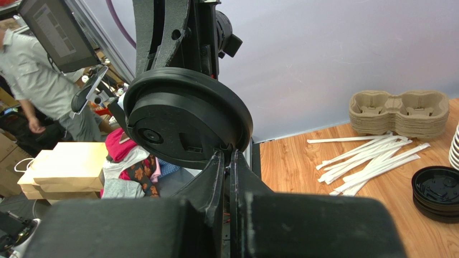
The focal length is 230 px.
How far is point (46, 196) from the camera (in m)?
1.119
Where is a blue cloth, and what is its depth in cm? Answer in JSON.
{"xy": [166, 170], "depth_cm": 92.0}
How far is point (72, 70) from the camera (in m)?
0.699
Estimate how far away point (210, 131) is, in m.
0.130
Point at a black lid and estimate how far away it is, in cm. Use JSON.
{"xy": [435, 179], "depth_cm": 47.9}
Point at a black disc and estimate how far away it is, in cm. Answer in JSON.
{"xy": [188, 118], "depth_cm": 13.0}
